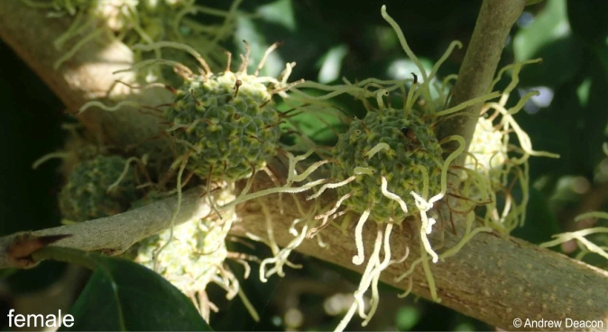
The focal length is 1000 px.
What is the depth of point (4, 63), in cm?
14.5
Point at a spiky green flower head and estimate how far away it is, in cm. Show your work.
Position in the image: (190, 254)
Opposite edges: (134, 204), (253, 310)
Size in the image = sqrt((253 - 134)^2 + (310 - 204)^2) = 159 px
True size ≈ 1.8 cm
Distance from the camera = focal length * true size / size in the image = 1000 * 1.8 / 159 = 11.3 cm
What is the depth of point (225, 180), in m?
0.109
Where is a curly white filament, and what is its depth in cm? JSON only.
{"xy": [360, 238], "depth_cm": 9.7}
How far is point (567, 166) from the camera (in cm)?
15.0
